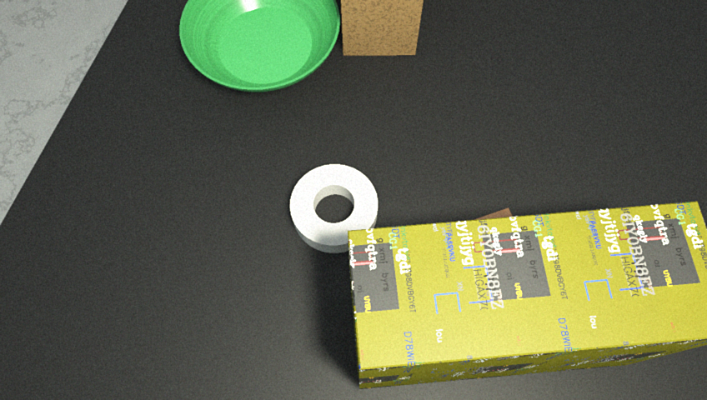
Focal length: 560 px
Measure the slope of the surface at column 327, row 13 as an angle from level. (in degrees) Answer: 53
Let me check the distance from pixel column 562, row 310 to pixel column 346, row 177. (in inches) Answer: 8.0
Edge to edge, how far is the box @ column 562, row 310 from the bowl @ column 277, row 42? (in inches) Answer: 6.5
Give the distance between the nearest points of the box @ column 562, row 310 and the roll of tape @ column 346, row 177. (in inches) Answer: 1.2
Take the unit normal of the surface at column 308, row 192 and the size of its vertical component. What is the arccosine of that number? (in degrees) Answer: 0
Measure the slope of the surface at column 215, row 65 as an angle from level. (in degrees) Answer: 42
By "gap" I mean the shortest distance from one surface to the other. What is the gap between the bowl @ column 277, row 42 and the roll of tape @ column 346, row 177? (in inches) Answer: 2.8
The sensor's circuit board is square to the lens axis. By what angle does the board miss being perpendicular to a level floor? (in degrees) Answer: 67
